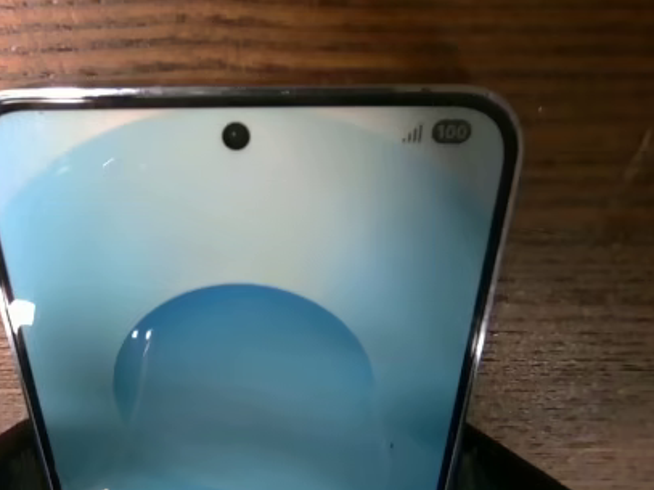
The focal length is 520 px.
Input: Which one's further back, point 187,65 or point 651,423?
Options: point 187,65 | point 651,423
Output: point 651,423
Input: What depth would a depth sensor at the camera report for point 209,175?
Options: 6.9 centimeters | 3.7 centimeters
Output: 6.9 centimeters
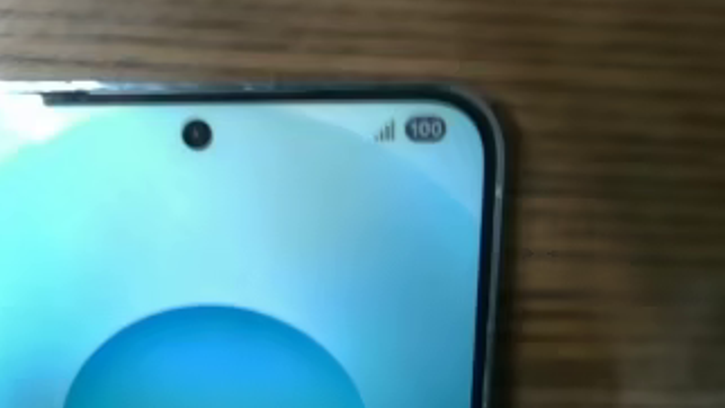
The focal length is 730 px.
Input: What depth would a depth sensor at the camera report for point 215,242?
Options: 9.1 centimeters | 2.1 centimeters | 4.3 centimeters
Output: 9.1 centimeters
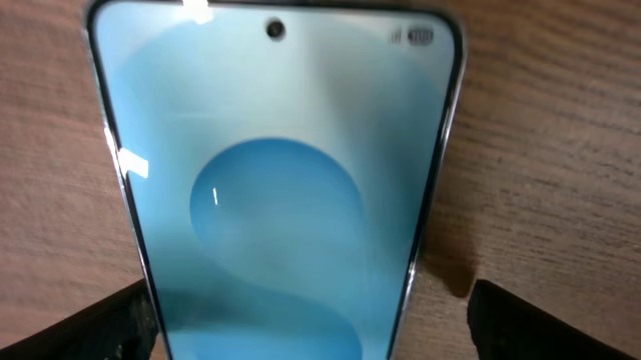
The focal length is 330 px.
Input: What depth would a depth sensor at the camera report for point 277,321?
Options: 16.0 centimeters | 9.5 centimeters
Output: 9.5 centimeters
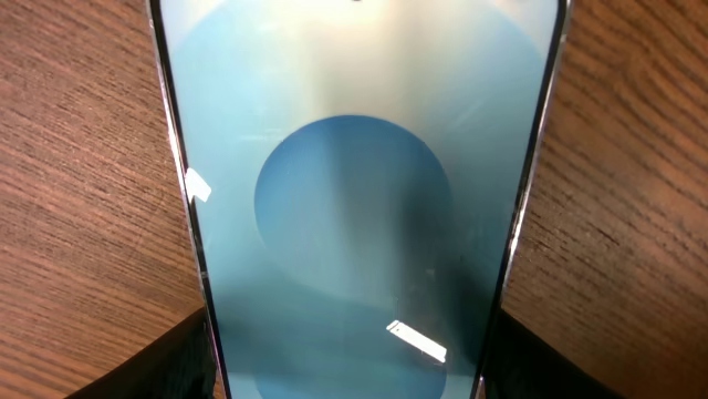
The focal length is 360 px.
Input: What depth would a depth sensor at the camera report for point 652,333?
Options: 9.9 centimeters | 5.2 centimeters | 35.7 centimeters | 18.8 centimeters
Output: 9.9 centimeters
